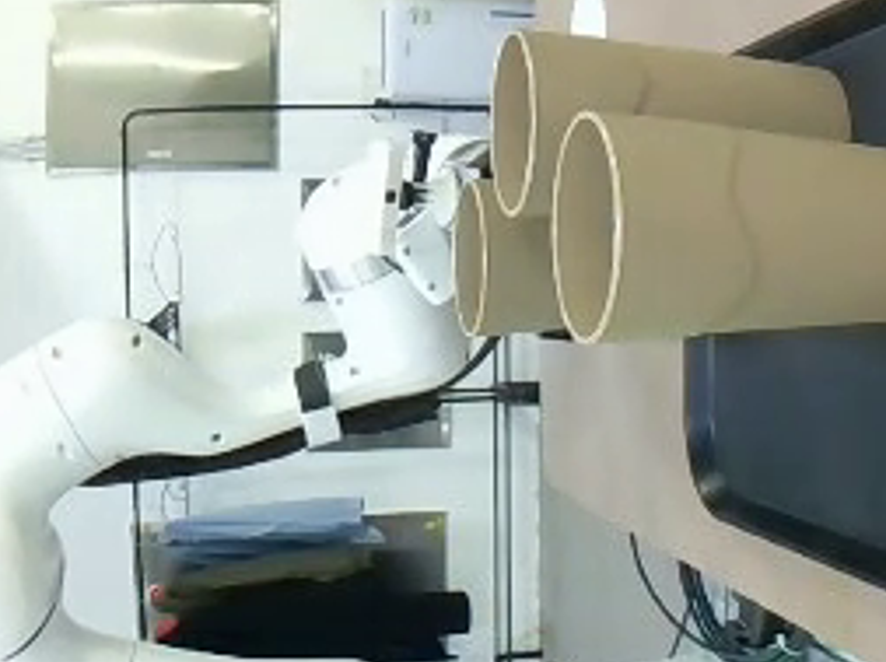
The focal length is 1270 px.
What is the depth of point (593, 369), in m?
0.993
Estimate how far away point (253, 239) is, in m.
4.139
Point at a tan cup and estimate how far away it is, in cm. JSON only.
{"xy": [695, 225], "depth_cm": 42.4}
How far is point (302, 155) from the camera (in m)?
4.141
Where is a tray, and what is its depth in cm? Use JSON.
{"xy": [859, 443], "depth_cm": 57.6}
